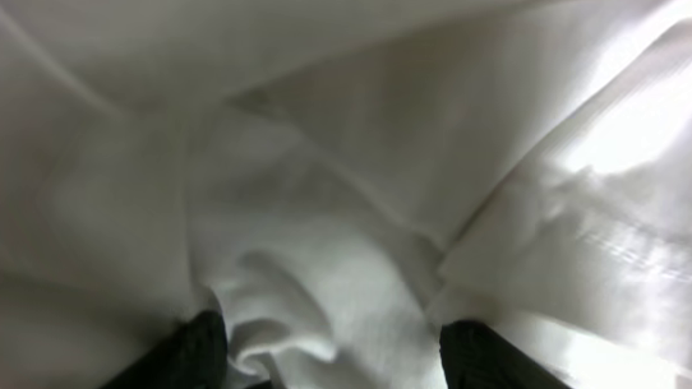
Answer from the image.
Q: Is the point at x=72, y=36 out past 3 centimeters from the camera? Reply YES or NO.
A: YES
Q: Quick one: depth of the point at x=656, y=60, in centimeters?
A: The point at x=656, y=60 lies at roughly 11.0 centimeters from the camera.
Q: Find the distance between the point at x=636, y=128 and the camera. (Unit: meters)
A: The point at x=636, y=128 has a depth from the camera of 0.114 meters.
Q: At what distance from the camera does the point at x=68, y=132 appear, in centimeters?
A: The point at x=68, y=132 sits 7.4 centimeters from the camera.
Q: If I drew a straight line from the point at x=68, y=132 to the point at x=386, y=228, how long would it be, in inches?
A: A string stretched from the point at x=68, y=132 to the point at x=386, y=228 would measure 2.7 inches.
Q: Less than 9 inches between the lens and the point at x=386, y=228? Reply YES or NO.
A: YES
